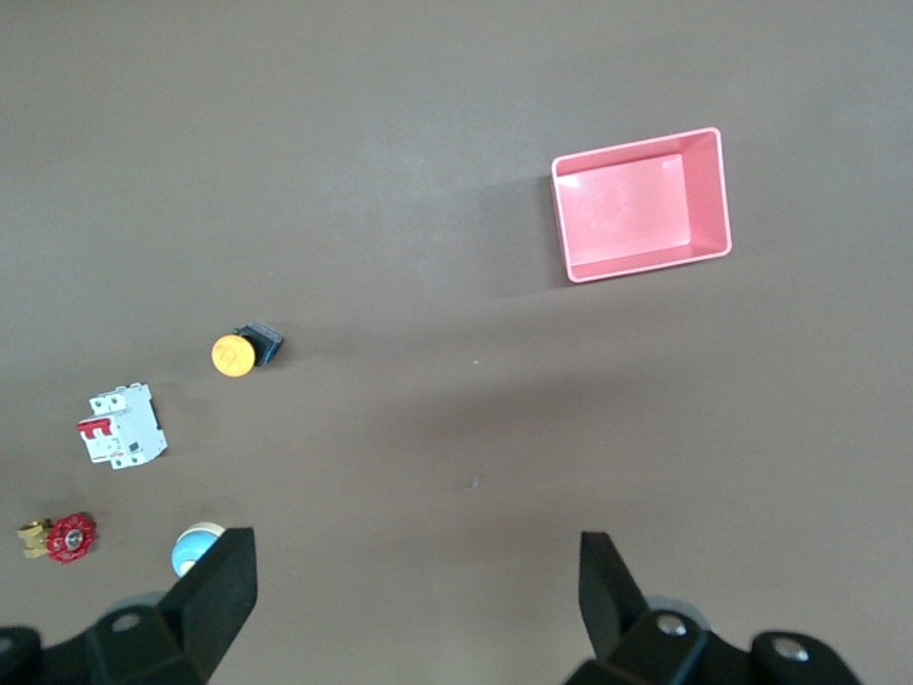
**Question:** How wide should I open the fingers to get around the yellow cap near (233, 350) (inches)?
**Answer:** I'd say 1.6 in.

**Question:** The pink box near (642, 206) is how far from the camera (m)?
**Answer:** 0.544 m or so.

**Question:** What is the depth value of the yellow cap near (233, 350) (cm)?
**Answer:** 50.1 cm.

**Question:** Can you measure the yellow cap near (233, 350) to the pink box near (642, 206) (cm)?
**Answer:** About 41.4 cm, straight-line.

